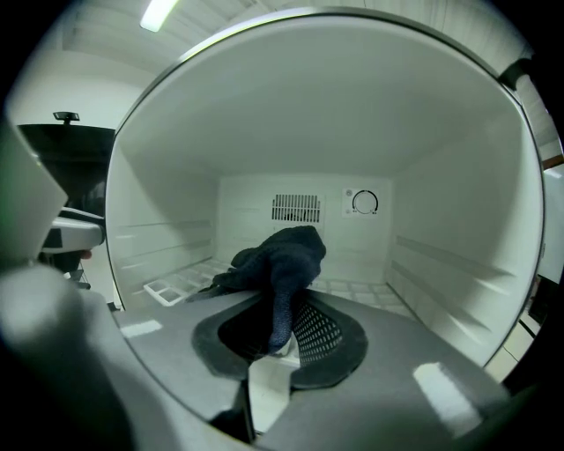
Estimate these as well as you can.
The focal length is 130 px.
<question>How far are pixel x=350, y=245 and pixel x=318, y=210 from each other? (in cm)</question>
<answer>8.3 cm</answer>
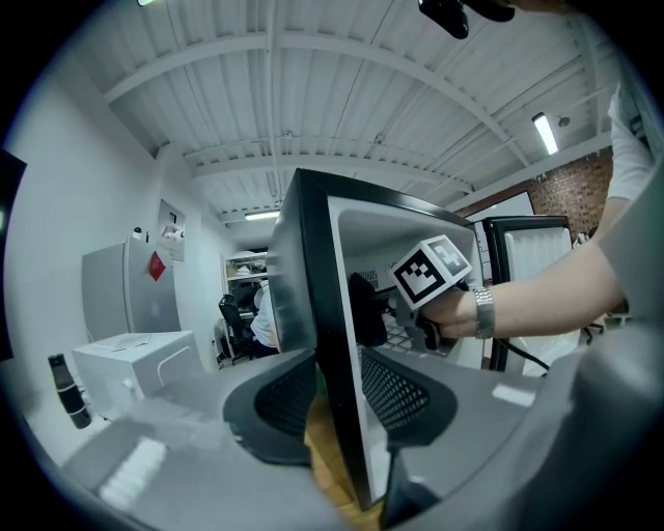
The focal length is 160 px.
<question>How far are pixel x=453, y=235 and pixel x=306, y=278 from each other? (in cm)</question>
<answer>32.9 cm</answer>
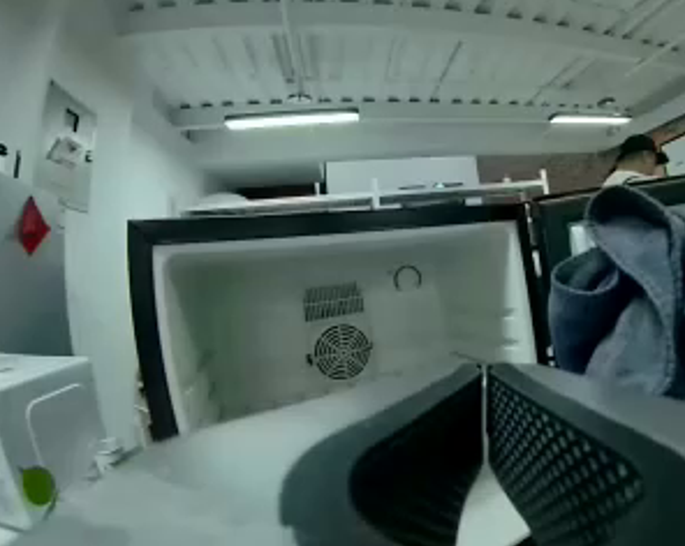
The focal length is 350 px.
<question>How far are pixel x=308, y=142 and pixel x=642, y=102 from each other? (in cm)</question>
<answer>430.8 cm</answer>
